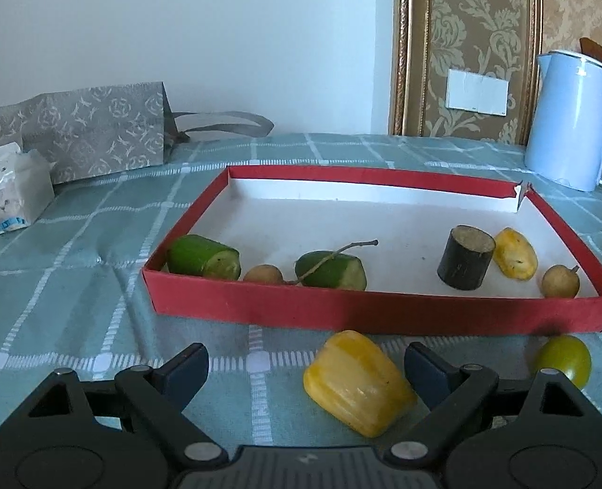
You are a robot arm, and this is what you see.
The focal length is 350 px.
depth of the point at (323, 169)
Report lengths in centimeters.
Answer:
34.4cm
What distance separates the tablecloth near (75, 307) from the camera? Report lengths in centimeters.
Answer:
20.8cm
Depth to the patterned gift bag near (84, 129), please. Report lengths in centimeters.
Answer:
40.5cm
Guess how far the point at (225, 7) is from the lens. Report lengths in centimeters.
Answer:
60.3cm
